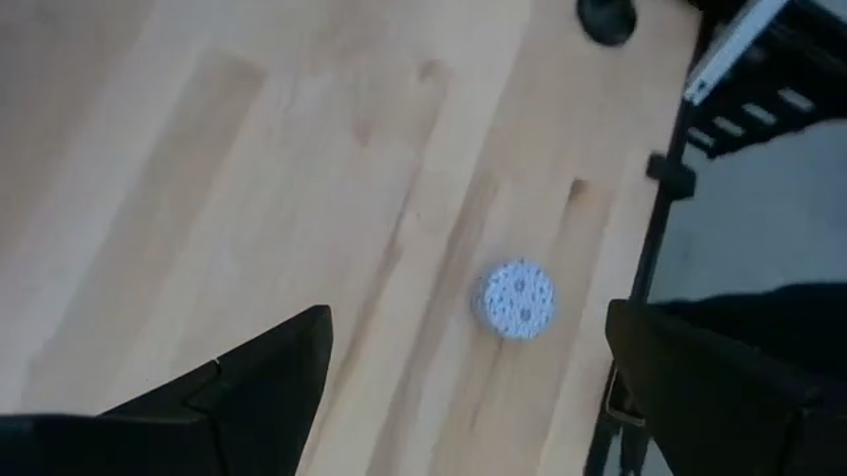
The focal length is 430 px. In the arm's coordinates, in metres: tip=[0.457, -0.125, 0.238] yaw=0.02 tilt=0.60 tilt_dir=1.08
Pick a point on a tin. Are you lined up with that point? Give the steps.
Tin: at (515, 298)
Going straight down, the gripper lands at: (345, 314)
Offset right in the picture ≈ 0.122 m
Offset up in the picture ≈ 0.013 m
Picture right, in the arm's axes = (cos(yaw), sin(yaw)) = (cos(0.02), sin(0.02)) = (1.000, 0.020)
Picture up, in the arm's axes = (-sin(yaw), cos(yaw)) = (-0.020, 1.000)
Move = offset right × picture right + offset up × picture up = 0.122 × (1.000, 0.020) + 0.013 × (-0.020, 1.000) = (0.122, 0.015) m
New position = tip + move = (0.457, -0.125) + (0.122, 0.015) = (0.579, -0.110) m
Distance to move = √(0.122² + 0.015²) = 0.123 m
Lined up (within 0.02 m)? 0.123 ≥ 0.02, so no
